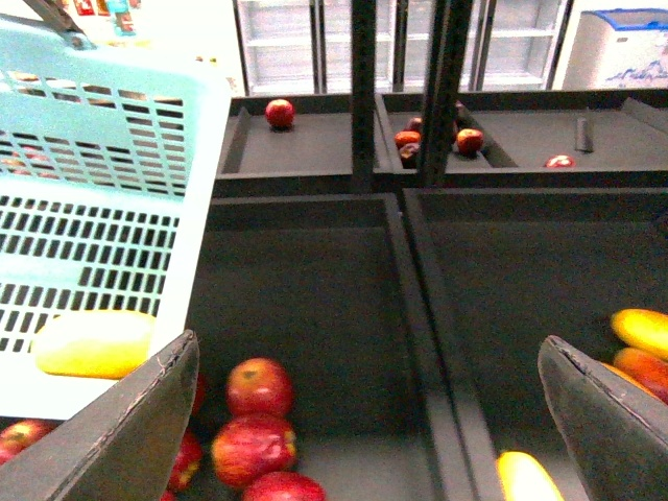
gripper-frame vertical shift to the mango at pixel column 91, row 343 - down: 180 mm
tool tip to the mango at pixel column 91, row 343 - 350 mm
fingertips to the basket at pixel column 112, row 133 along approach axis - 322 mm
